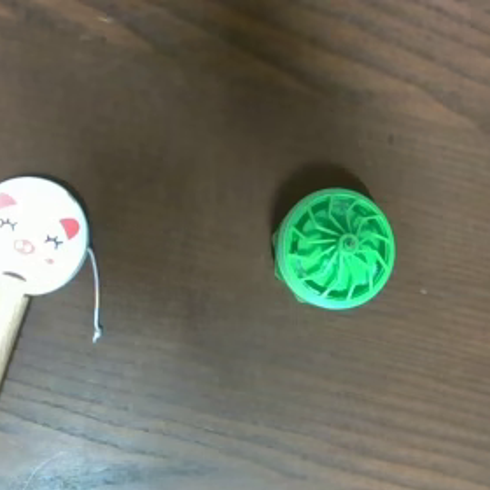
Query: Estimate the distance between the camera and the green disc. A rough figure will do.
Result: Roughly 24 centimetres
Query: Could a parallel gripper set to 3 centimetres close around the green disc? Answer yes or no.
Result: No
